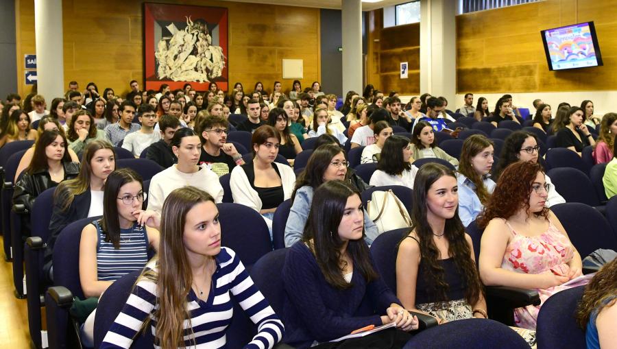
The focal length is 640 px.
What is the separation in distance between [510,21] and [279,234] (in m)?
13.3

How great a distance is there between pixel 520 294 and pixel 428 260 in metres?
0.42

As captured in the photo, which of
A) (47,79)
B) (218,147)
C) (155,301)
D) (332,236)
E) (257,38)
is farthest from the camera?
(257,38)

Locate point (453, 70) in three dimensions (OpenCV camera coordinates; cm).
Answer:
(376, -270, 1669)

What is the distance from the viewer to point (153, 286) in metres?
2.12

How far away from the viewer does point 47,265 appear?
134 inches

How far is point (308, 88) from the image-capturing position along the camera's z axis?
17781 millimetres

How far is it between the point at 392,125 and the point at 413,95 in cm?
906

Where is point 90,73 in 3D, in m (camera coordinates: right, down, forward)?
(-5.34, -2.49, 15.80)

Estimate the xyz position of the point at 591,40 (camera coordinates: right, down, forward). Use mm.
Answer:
(5830, -2770, 13266)

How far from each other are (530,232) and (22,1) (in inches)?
571

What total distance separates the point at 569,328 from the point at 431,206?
1.05 meters

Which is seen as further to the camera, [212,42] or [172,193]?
[212,42]

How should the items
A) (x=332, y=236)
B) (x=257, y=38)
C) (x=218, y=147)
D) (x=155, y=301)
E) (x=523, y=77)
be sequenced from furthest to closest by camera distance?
1. (x=257, y=38)
2. (x=523, y=77)
3. (x=218, y=147)
4. (x=332, y=236)
5. (x=155, y=301)

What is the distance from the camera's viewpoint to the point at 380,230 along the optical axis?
3.85 m

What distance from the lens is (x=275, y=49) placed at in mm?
18516

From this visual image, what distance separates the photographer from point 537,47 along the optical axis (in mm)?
14875

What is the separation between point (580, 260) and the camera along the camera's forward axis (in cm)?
324

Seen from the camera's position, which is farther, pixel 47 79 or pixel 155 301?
pixel 47 79

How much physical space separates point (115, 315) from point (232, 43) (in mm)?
16007

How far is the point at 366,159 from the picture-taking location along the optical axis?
6.34 m

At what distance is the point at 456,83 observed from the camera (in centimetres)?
1703

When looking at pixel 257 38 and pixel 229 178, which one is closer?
pixel 229 178
